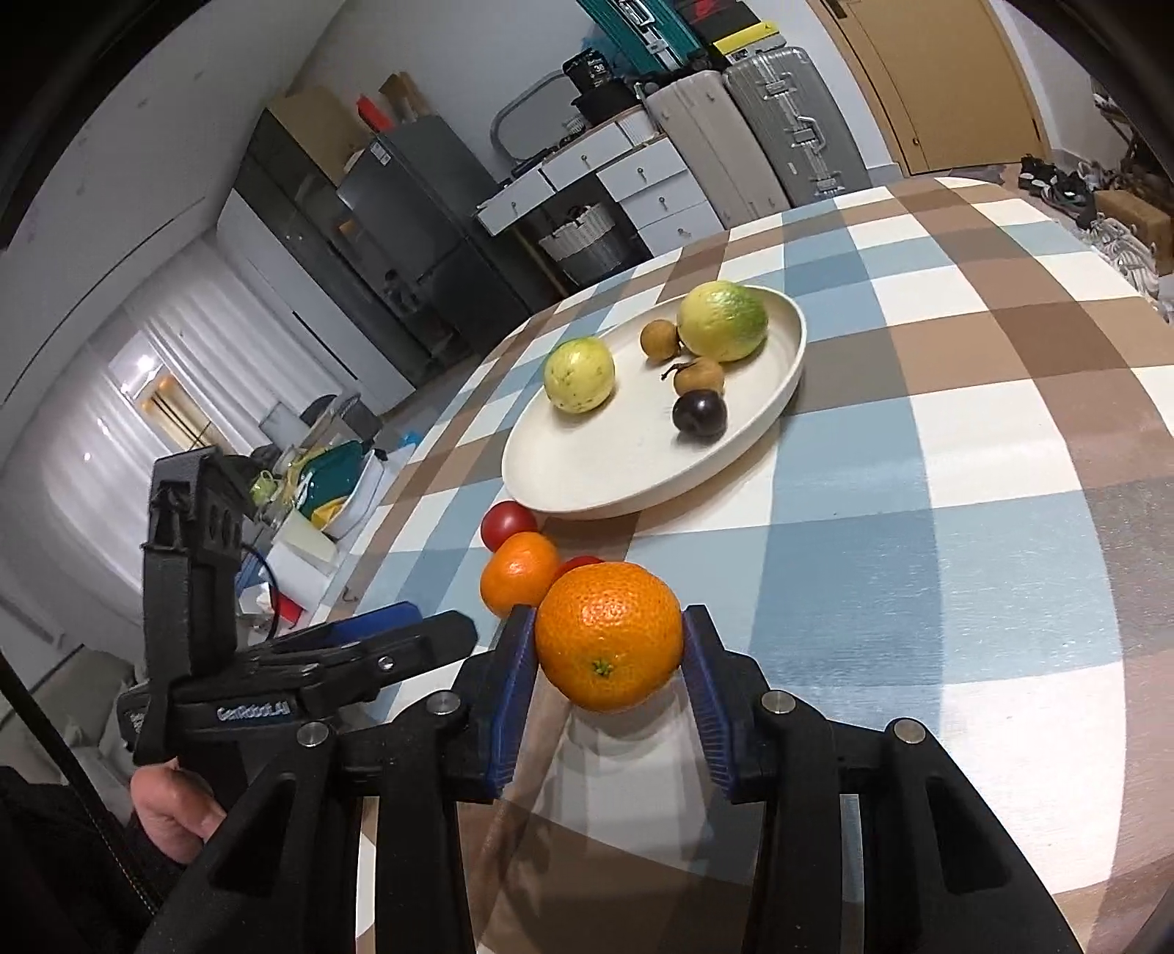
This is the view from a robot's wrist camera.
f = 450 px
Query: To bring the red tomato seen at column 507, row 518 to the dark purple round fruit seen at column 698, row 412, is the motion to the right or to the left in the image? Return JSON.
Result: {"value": "right"}
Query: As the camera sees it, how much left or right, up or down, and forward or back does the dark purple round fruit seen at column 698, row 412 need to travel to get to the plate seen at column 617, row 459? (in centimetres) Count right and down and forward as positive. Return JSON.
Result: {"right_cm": -3.8, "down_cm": 1.7, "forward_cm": 4.8}
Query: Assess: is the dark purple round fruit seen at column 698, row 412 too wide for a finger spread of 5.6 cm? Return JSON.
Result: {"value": false}
